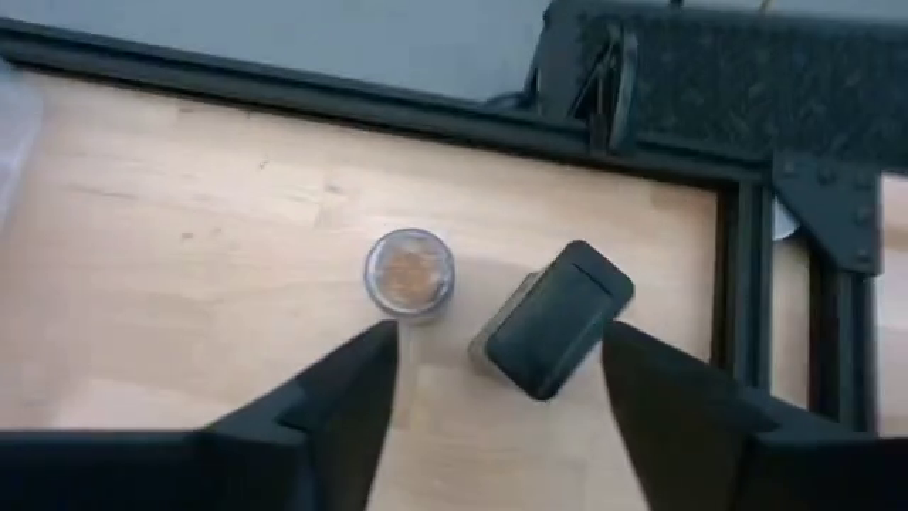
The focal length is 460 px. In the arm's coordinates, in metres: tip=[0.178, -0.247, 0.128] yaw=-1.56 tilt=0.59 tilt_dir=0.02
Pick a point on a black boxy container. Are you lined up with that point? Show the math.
Black boxy container: pixel (552, 321)
Going straight down, the gripper lands at: (486, 345)
Error right in the picture ~ 0.024 m
Error up in the picture ~ 0.009 m
Picture right, in the arm's axes = (cos(yaw), sin(yaw)) = (cos(-1.56), sin(-1.56)) = (0.011, -1.000)
Picture up, in the arm's axes = (-sin(yaw), cos(yaw)) = (1.000, 0.011)
Move = error right * picture right + error up * picture up = 0.024 * (0.011, -1.000) + 0.009 * (1.000, 0.011) = (0.009, -0.024) m
Target = tip + move = (0.178, -0.247) + (0.009, -0.024) = (0.187, -0.271) m
Distance to move = sqrt(0.009**2 + (-0.024)**2) = 0.026 m
Lined up (within 0.02 m)? 0.026 >= 0.02, so no
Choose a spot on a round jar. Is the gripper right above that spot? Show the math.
Round jar: pixel (410, 270)
Going straight down, the gripper lands at: (486, 345)
Error right in the picture ~ -0.030 m
Error up in the picture ~ 0.031 m
Picture right, in the arm's axes = (cos(yaw), sin(yaw)) = (cos(-1.56), sin(-1.56)) = (0.011, -1.000)
Picture up, in the arm's axes = (-sin(yaw), cos(yaw)) = (1.000, 0.011)
Move = error right * picture right + error up * picture up = -0.030 * (0.011, -1.000) + 0.031 * (1.000, 0.011) = (0.031, 0.030) m
Target = tip + move = (0.178, -0.247) + (0.031, 0.030) = (0.209, -0.217) m
Distance to move = sqrt(0.031**2 + 0.030**2) = 0.043 m
Lined up (within 0.02 m)? 0.043 >= 0.02, so no
